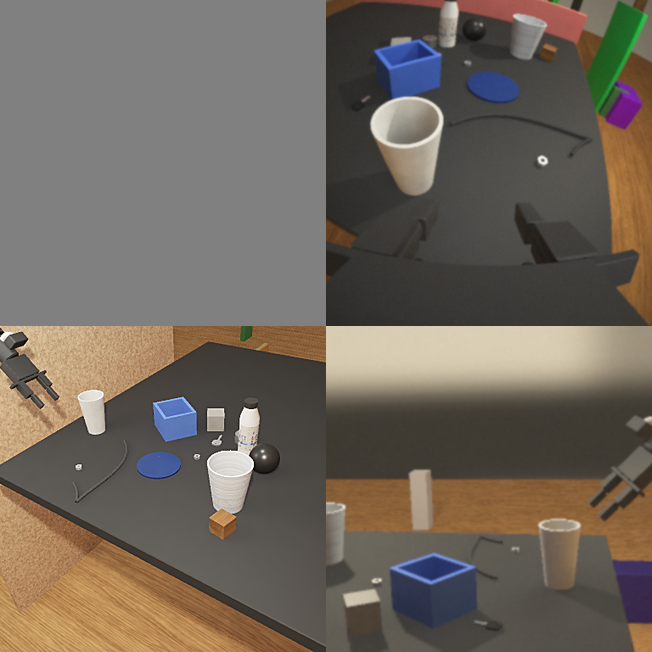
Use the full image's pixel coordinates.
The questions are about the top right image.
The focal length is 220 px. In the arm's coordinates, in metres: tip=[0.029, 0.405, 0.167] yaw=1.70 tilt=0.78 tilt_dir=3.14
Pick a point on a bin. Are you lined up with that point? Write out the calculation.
Bin: at (409, 73)
Where the gripper would land if it went straight down: (462, 247)
Gap right in the picture ≈ -0.109 m
Gap up in the picture ≈ 0.238 m
Picture right, in the arm's axes = (cos(yaw), sin(yaw)) = (cos(1.70), sin(1.70)) = (-0.129, 0.992)
Picture up, in the arm's axes = (-sin(yaw), cos(yaw)) = (-0.992, -0.129)
Move = gap right · picture right + gap up · picture up = -0.109 · (-0.129, 0.992) + 0.238 · (-0.992, -0.129) = (-0.222, -0.139) m
Goal = tip + move = (0.029, 0.405) + (-0.222, -0.139) = (-0.193, 0.266) m
Distance to move = √((-0.222)² + (-0.139)²) = 0.262 m
Lined up (within 0.02 m)? 0.262 ≥ 0.02, so no
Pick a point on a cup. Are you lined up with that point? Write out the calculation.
Cup: at (409, 129)
Where the gripper would land if it went straight down: (462, 247)
Gap right in the picture ≈ -0.071 m
Gap up in the picture ≈ 0.103 m
Picture right, in the arm's axes = (cos(yaw), sin(yaw)) = (cos(1.70), sin(1.70)) = (-0.129, 0.992)
Picture up, in the arm's axes = (-sin(yaw), cos(yaw)) = (-0.992, -0.129)
Move = gap right · picture right + gap up · picture up = -0.071 · (-0.129, 0.992) + 0.103 · (-0.992, -0.129) = (-0.093, -0.084) m
Goal = tip + move = (0.029, 0.405) + (-0.093, -0.084) = (-0.064, 0.321) m
Distance to move = √((-0.093)² + (-0.084)²) = 0.125 m
Lined up (within 0.02 m)? 0.125 ≥ 0.02, so no
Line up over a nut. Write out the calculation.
Nut: at (541, 163)
Where the gripper would land if it went straight down: (462, 247)
Gap right in the picture ≈ 0.102 m
Gap up in the picture ≈ 0.120 m
Picture right, in the arm's axes = (cos(yaw), sin(yaw)) = (cos(1.70), sin(1.70)) = (-0.129, 0.992)
Picture up, in the arm's axes = (-sin(yaw), cos(yaw)) = (-0.992, -0.129)
Move = gap right · picture right + gap up · picture up = 0.102 · (-0.129, 0.992) + 0.120 · (-0.992, -0.129) = (-0.132, 0.086) m
Goal = tip + move = (0.029, 0.405) + (-0.132, 0.086) = (-0.103, 0.491) m
Distance to move = √((-0.132)² + 0.086²) = 0.158 m
Already lined up (within 0.02 m)? 0.158 ≥ 0.02, so no
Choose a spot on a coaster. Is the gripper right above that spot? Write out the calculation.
Coaster: at (493, 87)
Where the gripper would land if it went straight down: (462, 247)
Gap right in the picture ≈ 0.038 m
Gap up in the picture ≈ 0.292 m
Picture right, in the arm's axes = (cos(yaw), sin(yaw)) = (cos(1.70), sin(1.70)) = (-0.129, 0.992)
Picture up, in the arm's axes = (-sin(yaw), cos(yaw)) = (-0.992, -0.129)
Move = gap right · picture right + gap up · picture up = 0.038 · (-0.129, 0.992) + 0.292 · (-0.992, -0.129) = (-0.295, 0.000) m
Goal = tip + move = (0.029, 0.405) + (-0.295, 0.000) = (-0.266, 0.405) m
Distance to move = √((-0.295)² + 0.000²) = 0.295 m
Lined up (within 0.02 m)? 0.295 ≥ 0.02, so no
